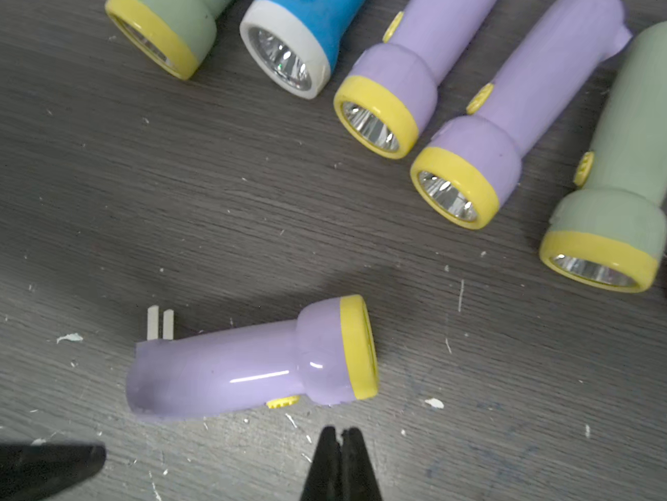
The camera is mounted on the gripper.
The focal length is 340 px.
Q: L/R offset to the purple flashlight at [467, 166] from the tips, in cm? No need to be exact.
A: right by 5
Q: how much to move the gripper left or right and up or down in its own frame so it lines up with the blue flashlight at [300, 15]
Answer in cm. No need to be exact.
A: left by 2 and up by 11
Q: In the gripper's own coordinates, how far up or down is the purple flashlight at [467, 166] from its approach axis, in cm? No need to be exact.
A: up by 5
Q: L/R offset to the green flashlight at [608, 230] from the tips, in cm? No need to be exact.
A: right by 11
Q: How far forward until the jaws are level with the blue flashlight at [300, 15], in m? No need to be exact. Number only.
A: 0.12
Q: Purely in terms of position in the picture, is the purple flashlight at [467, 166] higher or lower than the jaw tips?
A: higher
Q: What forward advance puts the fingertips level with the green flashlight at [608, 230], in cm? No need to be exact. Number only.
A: 7
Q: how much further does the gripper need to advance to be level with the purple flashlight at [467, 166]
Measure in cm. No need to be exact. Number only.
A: 8
